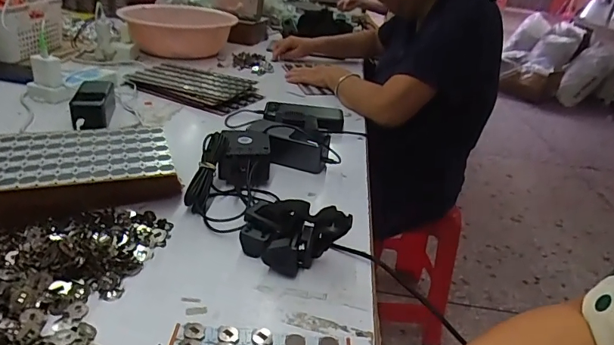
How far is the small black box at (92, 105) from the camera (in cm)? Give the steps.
Edges: (92, 80), (92, 129)
True span: about 9.0 cm
Span in pixels = 129 - 80 = 49 px
Focal length: about 430 px
Depth = focal length * true span / span in pixels = 430 * 9.0 / 49 = 79.0 cm
